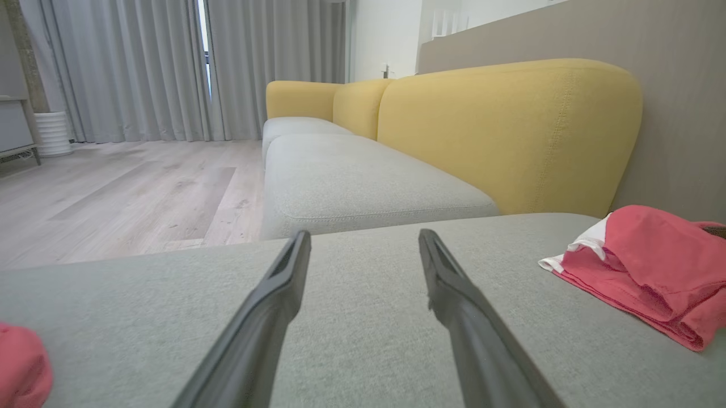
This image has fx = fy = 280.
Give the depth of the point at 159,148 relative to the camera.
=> about 266.4cm
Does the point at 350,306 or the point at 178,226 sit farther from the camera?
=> the point at 178,226
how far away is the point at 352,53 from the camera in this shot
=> about 298.2cm
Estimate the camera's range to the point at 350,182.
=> about 67.2cm
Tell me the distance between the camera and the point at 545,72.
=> about 63.7cm
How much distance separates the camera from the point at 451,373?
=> about 18.6cm
